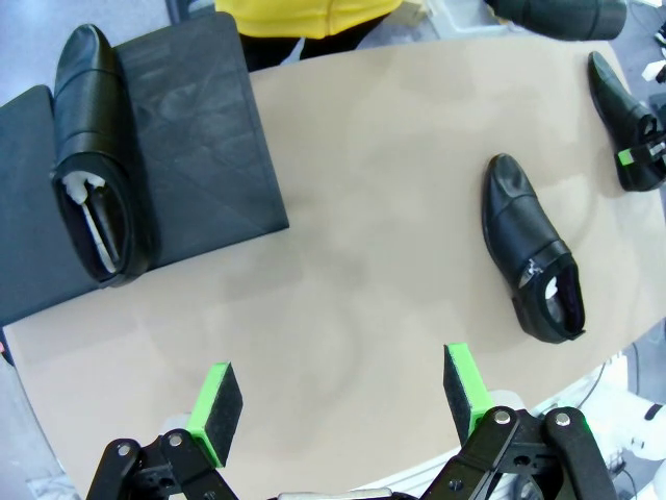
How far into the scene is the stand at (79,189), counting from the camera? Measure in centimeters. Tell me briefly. Maybe 30.8 cm.
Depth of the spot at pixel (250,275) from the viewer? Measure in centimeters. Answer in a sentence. I'd say 45.9 cm.
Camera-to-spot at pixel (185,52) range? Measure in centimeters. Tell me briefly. 33.1 cm or so.
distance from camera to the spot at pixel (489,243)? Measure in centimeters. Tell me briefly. About 49.6 cm from the camera.
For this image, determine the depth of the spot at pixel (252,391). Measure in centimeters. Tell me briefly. 46.1 cm, roughly.
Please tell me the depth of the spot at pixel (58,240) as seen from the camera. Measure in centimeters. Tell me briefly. 34.8 cm, roughly.
